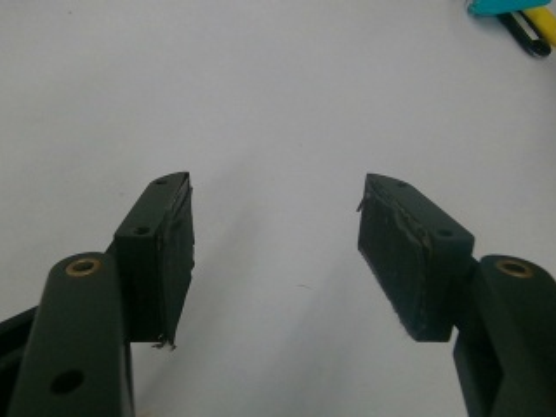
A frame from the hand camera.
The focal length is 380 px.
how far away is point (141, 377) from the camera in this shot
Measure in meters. roughly 0.130 metres
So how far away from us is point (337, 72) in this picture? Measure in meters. roughly 0.204 metres
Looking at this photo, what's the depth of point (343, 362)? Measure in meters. roughly 0.151 metres
